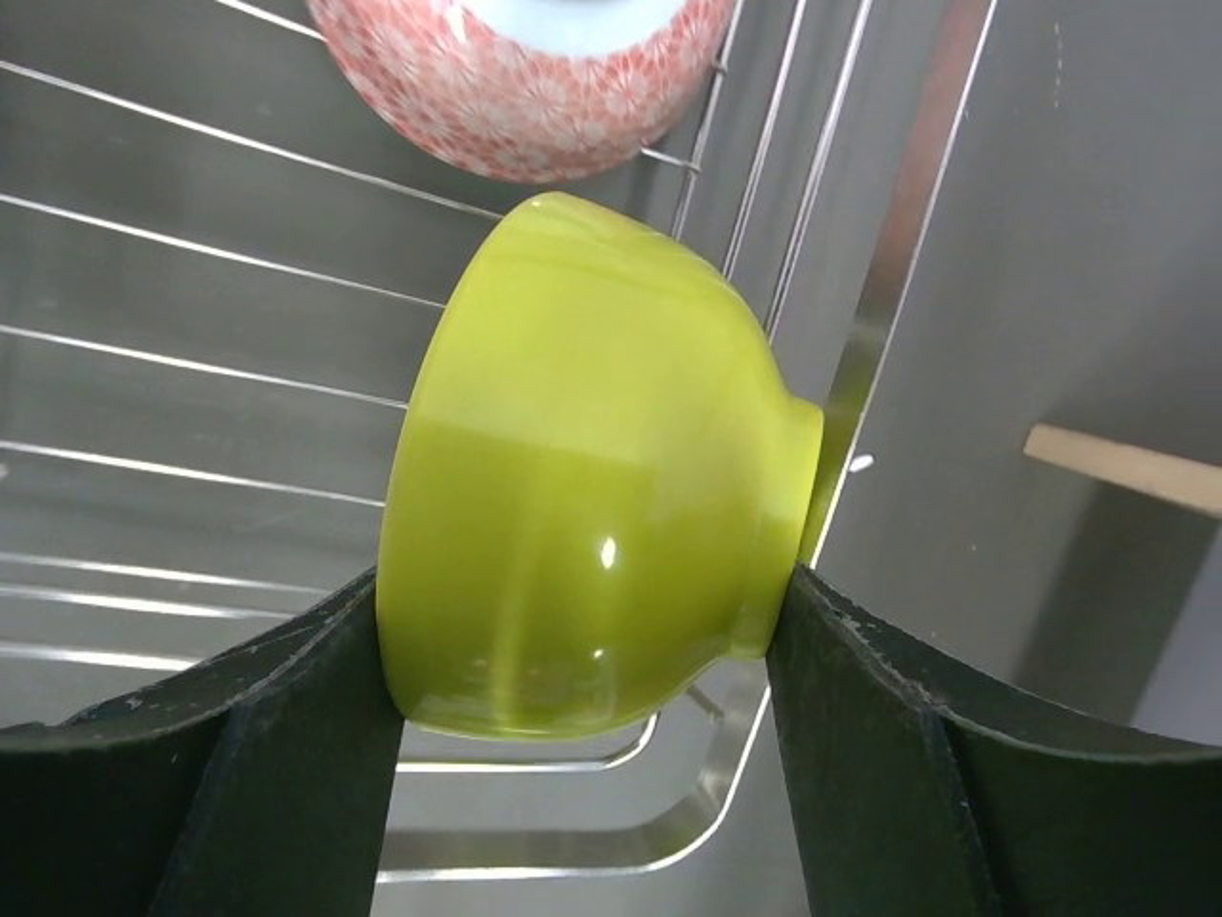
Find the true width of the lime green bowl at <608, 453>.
approximately 6.4 cm
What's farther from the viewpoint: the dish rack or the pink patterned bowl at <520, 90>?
the dish rack
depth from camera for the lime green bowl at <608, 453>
approximately 10.7 cm
